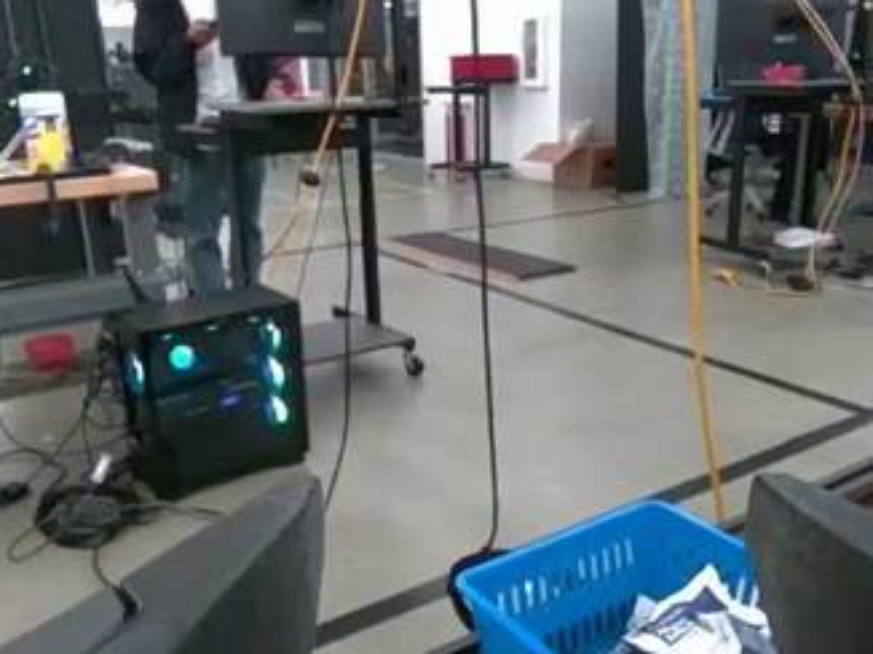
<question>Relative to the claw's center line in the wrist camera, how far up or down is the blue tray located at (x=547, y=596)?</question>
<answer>Down by 15.9 cm.</answer>
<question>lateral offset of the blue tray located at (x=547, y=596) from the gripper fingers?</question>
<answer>Right by 2.8 cm.</answer>
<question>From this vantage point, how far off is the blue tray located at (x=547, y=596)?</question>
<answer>35.3 cm.</answer>
